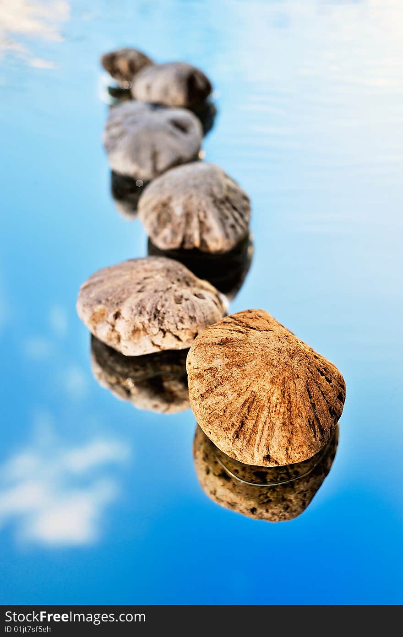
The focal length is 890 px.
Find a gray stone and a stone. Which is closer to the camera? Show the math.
Gray stone: pixel (149, 305), depth ≈ 36.1 cm
Stone: pixel (263, 391), depth ≈ 31.1 cm
Comparison: 31.1 < 36.1
Closer: stone
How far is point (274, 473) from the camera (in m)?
0.325
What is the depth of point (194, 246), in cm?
43.0
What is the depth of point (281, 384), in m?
0.311
